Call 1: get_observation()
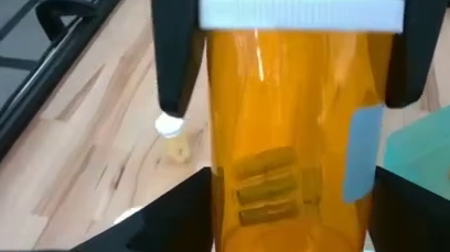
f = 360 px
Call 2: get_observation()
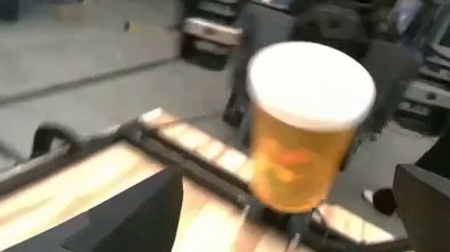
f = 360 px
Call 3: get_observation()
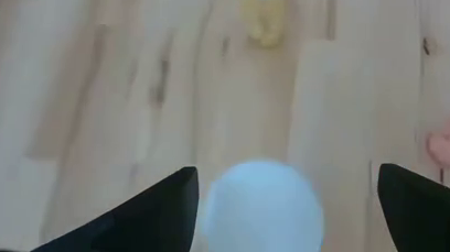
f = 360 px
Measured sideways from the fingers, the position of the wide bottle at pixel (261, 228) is 0.3 in left.
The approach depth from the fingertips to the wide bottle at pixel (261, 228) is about 0.4 in.
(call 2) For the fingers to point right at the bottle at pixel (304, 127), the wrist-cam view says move up.
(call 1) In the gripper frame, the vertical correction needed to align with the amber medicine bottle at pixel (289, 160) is 0.9 in up.
